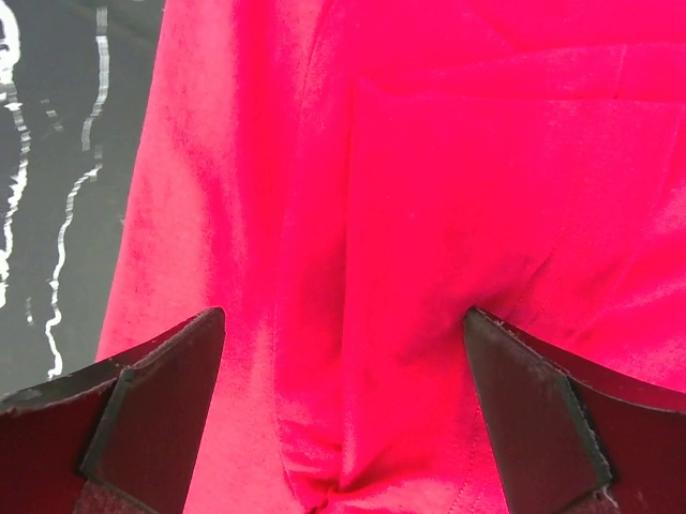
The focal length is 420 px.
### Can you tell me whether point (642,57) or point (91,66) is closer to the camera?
Point (642,57).

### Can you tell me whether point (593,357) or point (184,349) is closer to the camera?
Point (184,349).

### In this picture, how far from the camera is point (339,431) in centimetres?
16.4cm.

